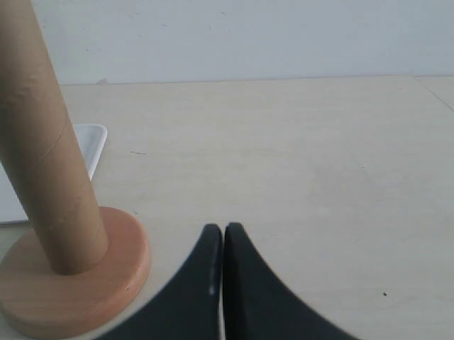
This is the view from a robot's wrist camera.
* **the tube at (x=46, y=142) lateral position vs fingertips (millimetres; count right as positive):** -115
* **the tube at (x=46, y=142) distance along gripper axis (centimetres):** 11.7
